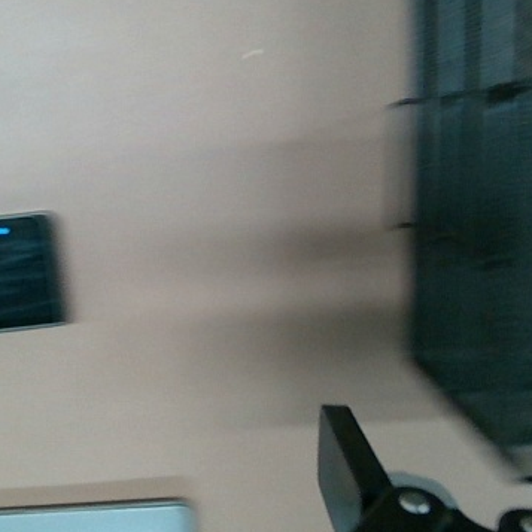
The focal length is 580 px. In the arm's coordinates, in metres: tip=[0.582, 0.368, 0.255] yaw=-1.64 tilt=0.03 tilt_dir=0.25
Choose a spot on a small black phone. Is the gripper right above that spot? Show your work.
Small black phone: pixel (11, 274)
Spot straight below the gripper: (177, 259)
Error right in the image: about -0.123 m
Error up in the image: about -0.011 m
Image right, in the arm's axes = (cos(yaw), sin(yaw)) = (cos(-1.64), sin(-1.64)) = (-0.069, -0.998)
Image up, in the arm's axes = (-sin(yaw), cos(yaw)) = (0.998, -0.069)
Move = error right * image right + error up * image up = -0.123 * (-0.069, -0.998) + (-0.011) * (0.998, -0.069) = (-0.002, 0.124) m
New position = tip + move = (0.582, 0.368) + (-0.002, 0.124) = (0.580, 0.492) m
Length of the move = sqrt((-0.002)^2 + 0.124^2) = 0.124 m
Lined up (within 0.02 m)? 0.124 >= 0.02, so no
